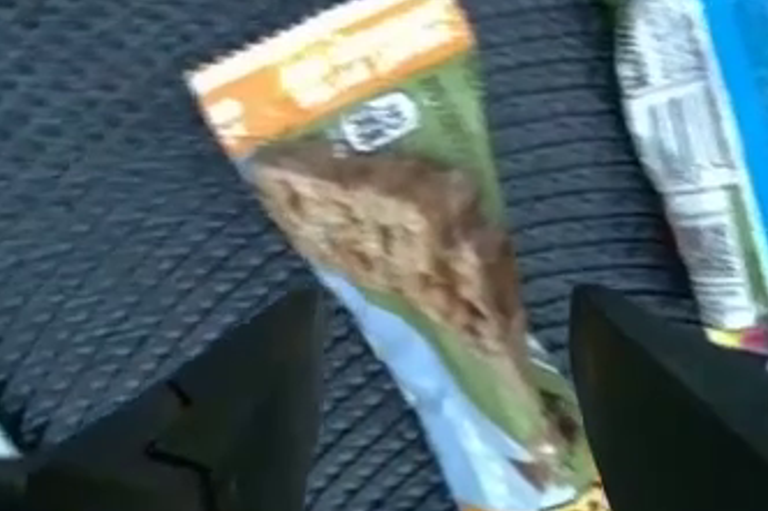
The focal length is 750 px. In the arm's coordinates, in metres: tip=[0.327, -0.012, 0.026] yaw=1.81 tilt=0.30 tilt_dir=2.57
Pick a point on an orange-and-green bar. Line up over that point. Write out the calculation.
Orange-and-green bar: pixel (392, 209)
Where the gripper would land: (414, 282)
Gap right in the image ≈ -0.004 m
Gap up in the image ≈ 0.013 m
Image right, in the arm's axes = (cos(yaw), sin(yaw)) = (cos(1.81), sin(1.81)) = (-0.237, 0.972)
Image up, in the arm's axes = (-sin(yaw), cos(yaw)) = (-0.972, -0.237)
Move = gap right · image right + gap up · image up = -0.004 · (-0.237, 0.972) + 0.013 · (-0.972, -0.237) = (-0.012, -0.007) m
Target = tip + move = (0.327, -0.012) + (-0.012, -0.007) = (0.315, -0.019) m
Distance to move = √((-0.012)² + (-0.007)²) = 0.014 m
Already lined up (within 0.02 m)? 0.014 < 0.02, so yes
